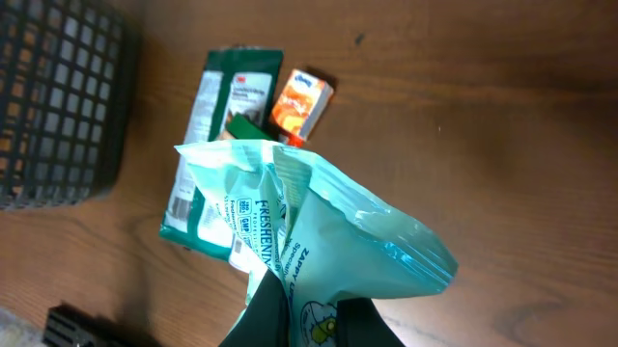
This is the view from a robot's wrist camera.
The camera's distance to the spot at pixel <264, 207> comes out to 89 mm.
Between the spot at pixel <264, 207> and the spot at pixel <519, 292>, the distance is 306 mm.
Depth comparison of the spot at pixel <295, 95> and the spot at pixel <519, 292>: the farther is the spot at pixel <295, 95>.
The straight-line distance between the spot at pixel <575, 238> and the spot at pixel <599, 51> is 173 mm.
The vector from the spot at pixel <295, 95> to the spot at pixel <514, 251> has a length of 283 mm.
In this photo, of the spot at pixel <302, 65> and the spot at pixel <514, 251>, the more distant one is the spot at pixel <302, 65>.
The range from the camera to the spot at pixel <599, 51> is 287 mm.
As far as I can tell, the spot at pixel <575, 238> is 276 mm from the camera.
